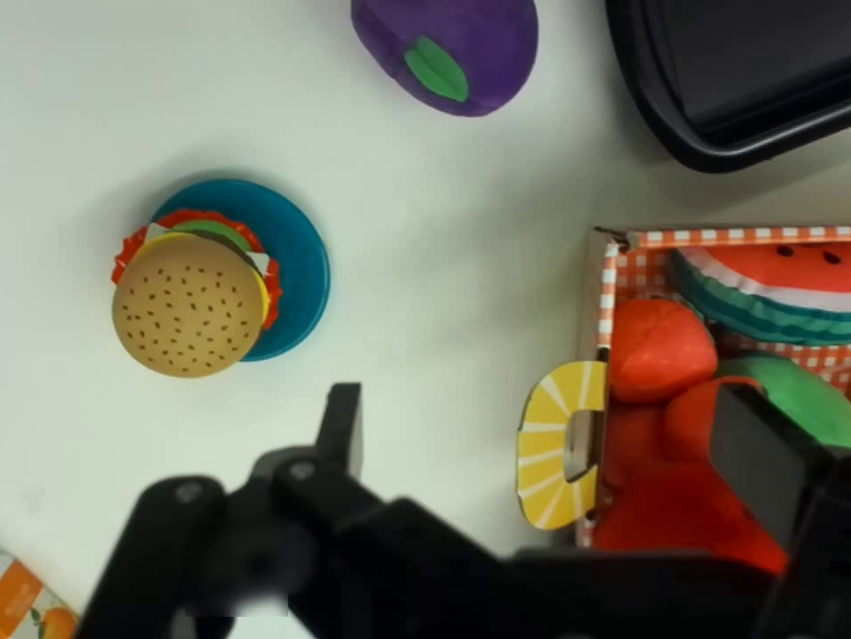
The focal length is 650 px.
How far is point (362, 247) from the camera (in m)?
0.35
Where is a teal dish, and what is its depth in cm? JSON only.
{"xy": [307, 274], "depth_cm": 35.0}
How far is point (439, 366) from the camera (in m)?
0.38
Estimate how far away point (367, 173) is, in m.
0.34
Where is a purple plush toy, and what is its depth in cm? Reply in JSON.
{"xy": [489, 39], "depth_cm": 25.8}
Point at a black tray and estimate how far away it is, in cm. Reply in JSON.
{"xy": [796, 61], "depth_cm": 32.5}
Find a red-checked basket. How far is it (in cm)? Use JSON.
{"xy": [778, 235], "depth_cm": 25.8}
